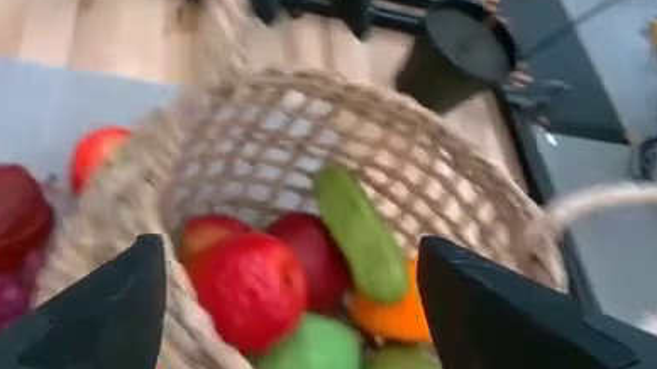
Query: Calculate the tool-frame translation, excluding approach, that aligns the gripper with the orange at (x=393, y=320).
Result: 9.4 centimetres right / 19.2 centimetres down
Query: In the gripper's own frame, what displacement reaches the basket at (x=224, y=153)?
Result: 3.0 centimetres left / 9.0 centimetres down / 31.4 centimetres forward
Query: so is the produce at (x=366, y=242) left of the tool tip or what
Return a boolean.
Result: False
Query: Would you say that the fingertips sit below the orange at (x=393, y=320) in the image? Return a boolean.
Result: False
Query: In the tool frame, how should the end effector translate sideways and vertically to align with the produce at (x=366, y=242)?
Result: 7.3 centimetres right / 13.7 centimetres down
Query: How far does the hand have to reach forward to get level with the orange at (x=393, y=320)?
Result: 23.6 centimetres
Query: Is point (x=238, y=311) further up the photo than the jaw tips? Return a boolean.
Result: False
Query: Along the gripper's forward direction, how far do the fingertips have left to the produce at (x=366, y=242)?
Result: 25.3 centimetres
